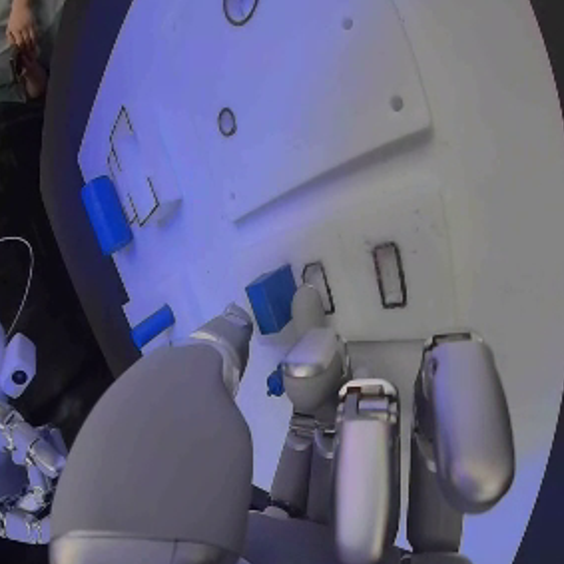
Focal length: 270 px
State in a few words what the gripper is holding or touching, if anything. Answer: A blue rectangular block
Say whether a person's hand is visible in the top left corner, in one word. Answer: Yes
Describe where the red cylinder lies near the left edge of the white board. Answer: The cylinder near the left edge of the board is blue, not red.
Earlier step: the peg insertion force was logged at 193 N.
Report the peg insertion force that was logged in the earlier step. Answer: The logged peg insertion force was 193 N.
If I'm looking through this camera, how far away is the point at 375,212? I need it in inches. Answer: Approx. 4.4 in.
